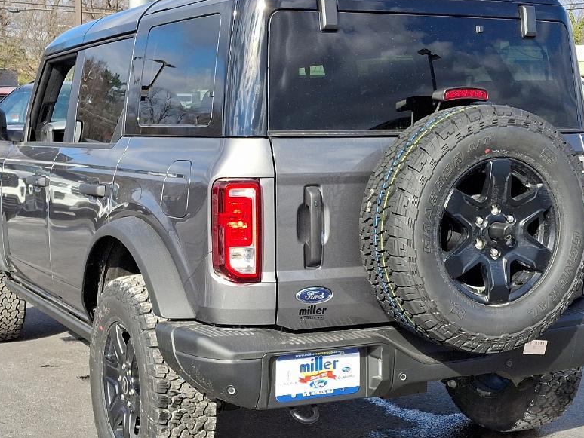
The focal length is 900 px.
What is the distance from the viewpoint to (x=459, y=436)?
444 centimetres

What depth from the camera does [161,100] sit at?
3838 millimetres

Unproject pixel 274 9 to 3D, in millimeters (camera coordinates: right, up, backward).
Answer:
(-65, 772, -3312)

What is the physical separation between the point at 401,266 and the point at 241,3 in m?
1.15

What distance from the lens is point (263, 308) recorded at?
125 inches

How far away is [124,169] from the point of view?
3807 mm

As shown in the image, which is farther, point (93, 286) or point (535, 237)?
point (93, 286)

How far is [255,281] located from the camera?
317 centimetres

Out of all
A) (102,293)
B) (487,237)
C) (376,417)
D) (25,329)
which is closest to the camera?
(487,237)

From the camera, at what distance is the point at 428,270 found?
301 cm

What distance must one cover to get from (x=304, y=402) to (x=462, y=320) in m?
0.64

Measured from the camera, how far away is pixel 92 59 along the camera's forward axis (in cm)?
461

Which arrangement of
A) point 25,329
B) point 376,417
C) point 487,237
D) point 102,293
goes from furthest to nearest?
point 25,329 → point 376,417 → point 102,293 → point 487,237

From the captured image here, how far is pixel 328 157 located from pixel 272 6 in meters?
0.61

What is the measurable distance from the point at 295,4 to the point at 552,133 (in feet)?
3.45

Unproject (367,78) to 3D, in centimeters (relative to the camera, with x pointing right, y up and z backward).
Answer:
(29, 54, -345)

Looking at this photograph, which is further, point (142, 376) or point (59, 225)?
point (59, 225)

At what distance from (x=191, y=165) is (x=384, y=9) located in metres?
0.99

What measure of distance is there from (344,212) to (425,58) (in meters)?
0.78

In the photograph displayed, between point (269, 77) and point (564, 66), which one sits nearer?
point (269, 77)

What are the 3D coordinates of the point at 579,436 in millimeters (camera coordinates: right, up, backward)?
(1424, -1075, -4410)

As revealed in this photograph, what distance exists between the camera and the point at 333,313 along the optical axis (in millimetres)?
3262

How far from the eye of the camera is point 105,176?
397 cm
